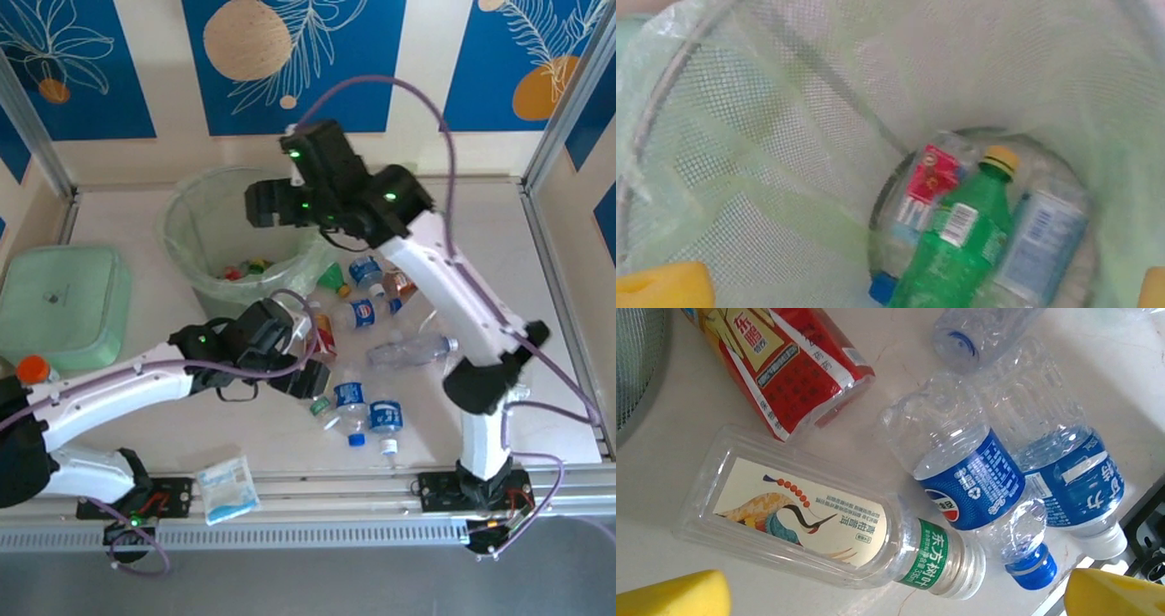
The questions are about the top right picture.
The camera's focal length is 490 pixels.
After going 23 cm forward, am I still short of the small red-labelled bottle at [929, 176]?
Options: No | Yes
Yes
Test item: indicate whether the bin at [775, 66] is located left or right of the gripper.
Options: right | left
left
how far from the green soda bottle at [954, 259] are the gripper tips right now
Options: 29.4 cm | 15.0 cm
29.4 cm
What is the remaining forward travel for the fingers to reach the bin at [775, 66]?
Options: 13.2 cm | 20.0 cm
20.0 cm
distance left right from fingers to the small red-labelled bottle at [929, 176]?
Right: 0.4 cm.
